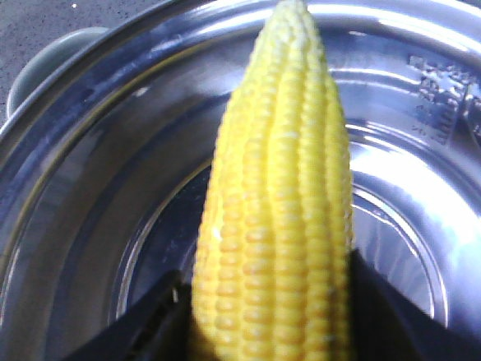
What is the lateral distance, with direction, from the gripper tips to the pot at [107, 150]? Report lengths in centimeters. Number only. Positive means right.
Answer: -7.2
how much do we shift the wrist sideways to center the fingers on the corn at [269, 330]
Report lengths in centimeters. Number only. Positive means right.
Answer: -0.1
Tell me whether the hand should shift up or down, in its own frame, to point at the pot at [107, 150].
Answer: up
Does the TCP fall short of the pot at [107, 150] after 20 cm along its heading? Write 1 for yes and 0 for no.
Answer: 0
